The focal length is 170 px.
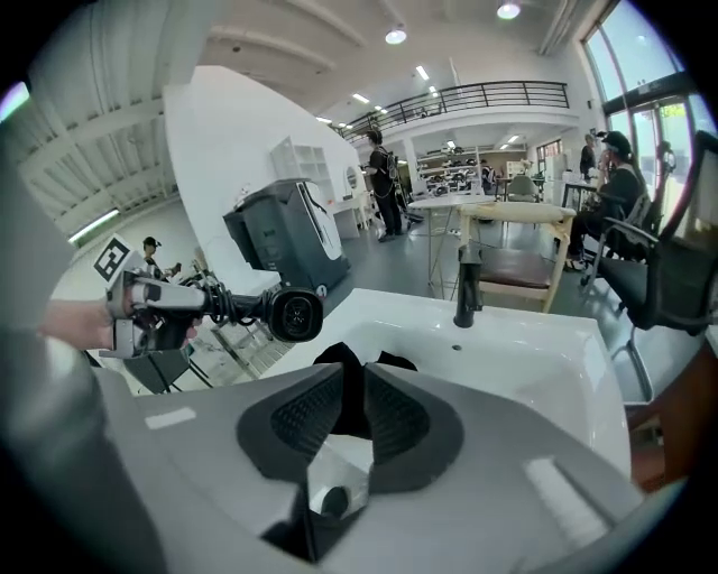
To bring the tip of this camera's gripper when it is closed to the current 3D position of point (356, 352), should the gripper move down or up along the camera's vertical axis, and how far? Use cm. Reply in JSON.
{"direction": "down", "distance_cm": 13.8}

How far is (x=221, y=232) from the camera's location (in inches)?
48.23

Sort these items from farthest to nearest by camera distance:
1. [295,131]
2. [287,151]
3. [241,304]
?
[295,131]
[287,151]
[241,304]

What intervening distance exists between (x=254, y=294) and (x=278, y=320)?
77.9 centimetres

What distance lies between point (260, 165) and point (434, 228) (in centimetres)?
296.1

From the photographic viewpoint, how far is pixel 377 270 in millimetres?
1833

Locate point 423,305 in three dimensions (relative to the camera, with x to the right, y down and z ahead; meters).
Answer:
(0.187, 0.065, 0.439)

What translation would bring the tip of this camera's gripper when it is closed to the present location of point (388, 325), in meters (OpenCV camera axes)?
(0.096, 0.061, 0.321)

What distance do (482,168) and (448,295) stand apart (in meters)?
5.25

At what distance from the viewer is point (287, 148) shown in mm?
2021

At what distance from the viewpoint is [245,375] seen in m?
1.32

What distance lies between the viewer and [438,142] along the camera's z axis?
4.14 meters

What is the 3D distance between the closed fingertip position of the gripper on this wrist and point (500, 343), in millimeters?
357

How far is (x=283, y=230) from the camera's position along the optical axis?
1237 mm

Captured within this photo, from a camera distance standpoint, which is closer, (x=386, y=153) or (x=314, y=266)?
(x=314, y=266)

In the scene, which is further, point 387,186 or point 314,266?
point 387,186

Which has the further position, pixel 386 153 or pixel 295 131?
pixel 295 131

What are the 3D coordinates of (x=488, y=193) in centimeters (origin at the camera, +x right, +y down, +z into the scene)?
(399.9, -263.2, 396.0)

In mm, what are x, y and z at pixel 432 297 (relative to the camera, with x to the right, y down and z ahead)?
(590, 121, 1215)

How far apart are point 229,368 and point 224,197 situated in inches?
78.29

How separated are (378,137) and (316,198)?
154.5 centimetres

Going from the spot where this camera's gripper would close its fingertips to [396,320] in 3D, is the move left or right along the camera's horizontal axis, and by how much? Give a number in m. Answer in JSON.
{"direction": "right", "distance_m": 0.117}

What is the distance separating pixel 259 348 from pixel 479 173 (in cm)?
606.5

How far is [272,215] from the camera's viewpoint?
46.73 inches

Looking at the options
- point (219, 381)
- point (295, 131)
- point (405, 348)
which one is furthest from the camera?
point (295, 131)

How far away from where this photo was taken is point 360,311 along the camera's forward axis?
49.6cm

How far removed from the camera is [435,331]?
36.3cm
